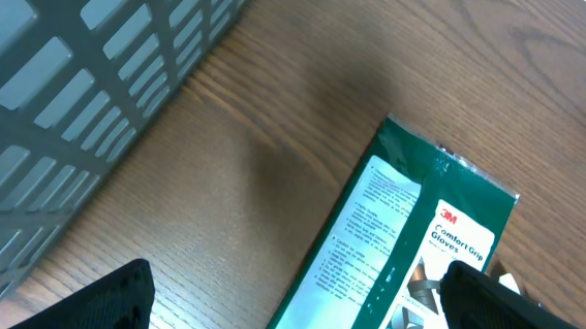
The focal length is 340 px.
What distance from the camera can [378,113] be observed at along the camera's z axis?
0.307 meters

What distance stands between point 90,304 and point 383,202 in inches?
9.41

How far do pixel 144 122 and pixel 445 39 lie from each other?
0.972 feet

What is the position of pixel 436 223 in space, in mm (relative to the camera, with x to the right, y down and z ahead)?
(121, 49, 280)

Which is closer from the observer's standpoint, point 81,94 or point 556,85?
point 81,94

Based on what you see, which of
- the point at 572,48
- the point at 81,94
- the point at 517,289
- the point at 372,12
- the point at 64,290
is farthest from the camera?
the point at 572,48

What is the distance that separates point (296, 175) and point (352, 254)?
0.078m

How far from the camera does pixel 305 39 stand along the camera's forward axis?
311 millimetres

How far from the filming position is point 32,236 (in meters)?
0.178

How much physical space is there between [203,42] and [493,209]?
279 millimetres

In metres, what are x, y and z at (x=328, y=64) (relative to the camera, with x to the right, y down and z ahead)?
(0.033, -0.093, 0.309)

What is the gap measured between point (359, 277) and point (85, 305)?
0.220 m

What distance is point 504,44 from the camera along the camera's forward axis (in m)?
0.348

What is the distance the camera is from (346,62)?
313 millimetres

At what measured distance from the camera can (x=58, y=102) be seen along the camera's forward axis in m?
0.123

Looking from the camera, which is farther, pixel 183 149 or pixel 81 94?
pixel 183 149

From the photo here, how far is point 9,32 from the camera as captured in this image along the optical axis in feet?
0.290

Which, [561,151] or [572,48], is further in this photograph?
[572,48]

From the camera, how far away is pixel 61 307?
0.065m

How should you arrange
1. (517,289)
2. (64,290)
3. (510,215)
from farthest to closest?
(510,215)
(517,289)
(64,290)

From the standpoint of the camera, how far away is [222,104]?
0.935 ft

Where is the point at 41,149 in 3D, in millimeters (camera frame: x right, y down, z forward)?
(-99, -6, 132)

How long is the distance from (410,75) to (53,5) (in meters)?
0.293
